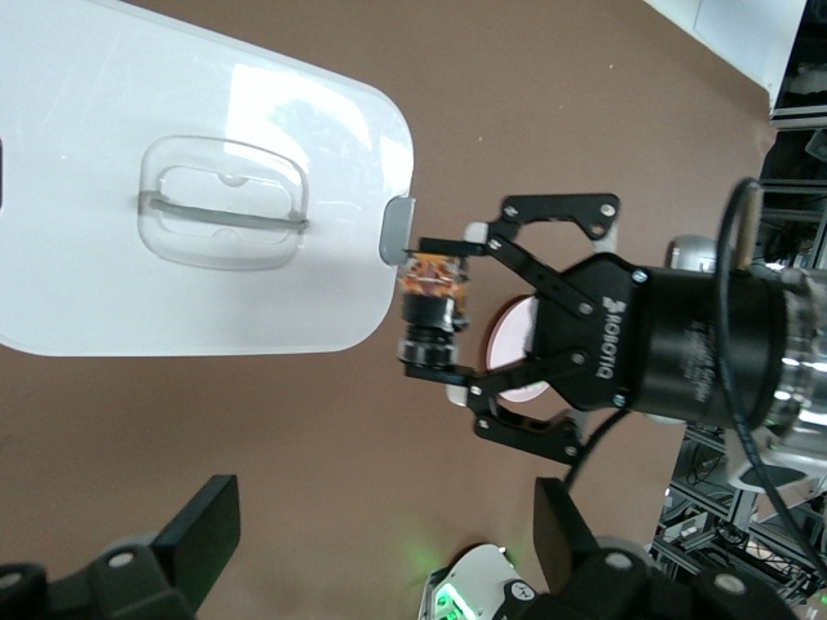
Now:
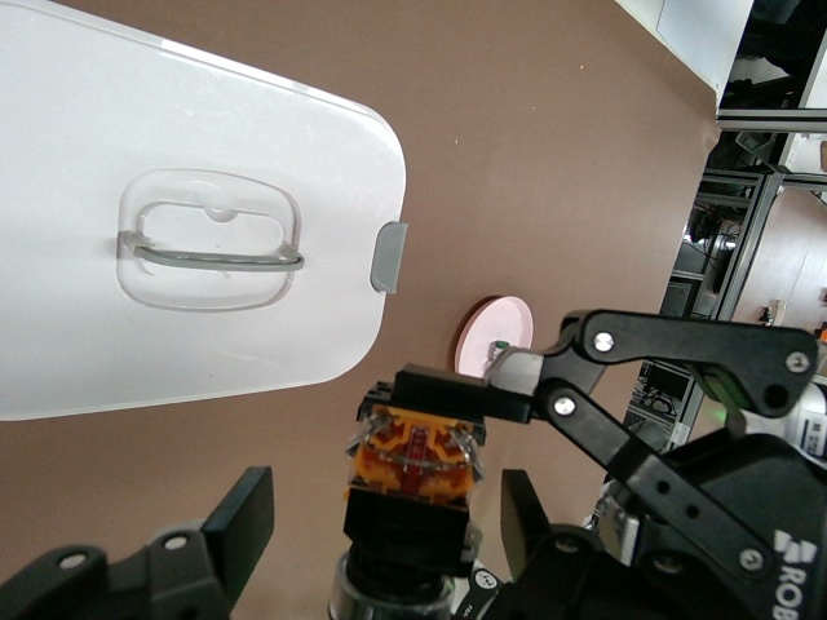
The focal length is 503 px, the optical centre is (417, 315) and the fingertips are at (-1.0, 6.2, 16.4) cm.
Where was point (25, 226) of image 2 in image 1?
[58, 180]
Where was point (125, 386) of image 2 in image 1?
[144, 334]
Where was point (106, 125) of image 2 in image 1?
[129, 95]
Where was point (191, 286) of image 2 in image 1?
[207, 245]
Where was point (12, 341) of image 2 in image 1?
[45, 281]
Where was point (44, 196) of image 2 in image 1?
[75, 155]
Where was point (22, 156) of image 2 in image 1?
[57, 119]
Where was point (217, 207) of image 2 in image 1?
[230, 173]
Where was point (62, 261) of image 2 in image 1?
[90, 213]
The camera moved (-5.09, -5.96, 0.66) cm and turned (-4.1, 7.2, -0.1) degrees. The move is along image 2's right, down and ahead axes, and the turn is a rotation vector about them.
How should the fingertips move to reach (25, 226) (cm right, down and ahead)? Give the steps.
Same point in image 1: (58, 180)
Lens distortion: small
With the camera's turn undone = (58, 180) rotated by (4.1, -7.2, 0.1) degrees = (-58, 123)
Disparity in y = 123 - 226 = -103 px
Pixels from centre = 123 - 315 = -192 px
Depth = (focal length · move down - pixels from centre · move ahead) / disparity = (503 · (-5.96) - (-192) · 0.66) / (-103) = (-2997.88 - (-126.72)) / (-103) = -2871.16 / (-103) = 27.9 cm
Right of the camera ≈ -22.1 cm
Down from the camera ≈ -5.0 cm
Offset = (right, down, depth) - fingertips = (-22.1, -5.0, 27.9) - (-1.0, 6.2, 16.4) = (-21.1, -11.2, 11.5) cm
Would the fingertips close on that exact spot? no
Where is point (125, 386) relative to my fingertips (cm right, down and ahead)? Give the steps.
Same point in image 1: (144, 334)
Lens distortion: small
With the camera's turn undone = (144, 334) rotated by (4.1, -7.2, 0.1) degrees = (56, 297)
Disparity in y = 297 - 386 = -89 px
Pixels from centre = 297 - 315 = -18 px
Depth = (focal length · move down - pixels from centre · move ahead) / disparity = (503 · (-5.96) - (-18) · 0.66) / (-89) = (-2997.88 - (-11.88)) / (-89) = -2986 / (-89) = 33.6 cm
Right of the camera ≈ -19.7 cm
Down from the camera ≈ 4.8 cm
Offset = (right, down, depth) - fingertips = (-19.7, 4.8, 33.6) - (-1.0, 6.2, 16.4) = (-18.7, -1.4, 17.2) cm
Would the fingertips close on that exact spot? no
